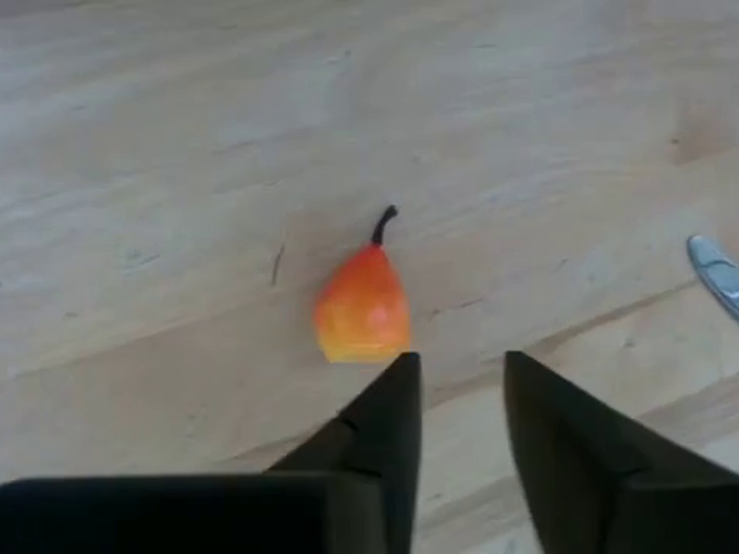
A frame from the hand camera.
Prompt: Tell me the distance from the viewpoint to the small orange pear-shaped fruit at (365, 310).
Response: 144 millimetres

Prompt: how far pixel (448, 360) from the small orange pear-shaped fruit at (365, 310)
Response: 48 millimetres

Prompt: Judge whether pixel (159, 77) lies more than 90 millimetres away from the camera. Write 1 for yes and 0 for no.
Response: 1

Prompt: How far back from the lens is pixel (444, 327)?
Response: 174 millimetres

